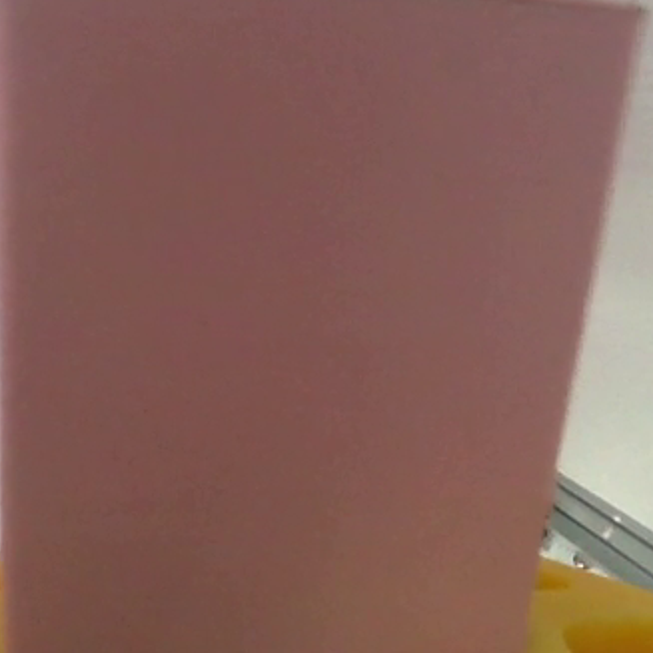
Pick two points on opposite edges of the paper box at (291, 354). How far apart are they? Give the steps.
Physical size ~ 4.2 cm
Opposite edges: (0, 354), (576, 354)
Apparent size = 576 - 0 = 576 px
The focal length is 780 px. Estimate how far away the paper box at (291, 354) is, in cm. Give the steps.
Depth = focal length * physical size / apparent size = 780 * 4.2 / 576 = 5.7 cm
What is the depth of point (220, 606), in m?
0.06
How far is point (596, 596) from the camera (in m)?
0.07
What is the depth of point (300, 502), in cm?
5.9
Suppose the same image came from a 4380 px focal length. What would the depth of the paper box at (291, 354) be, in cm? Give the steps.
Depth = focal length * physical size / apparent size = 4380 * 4.2 / 576 = 31.9 cm
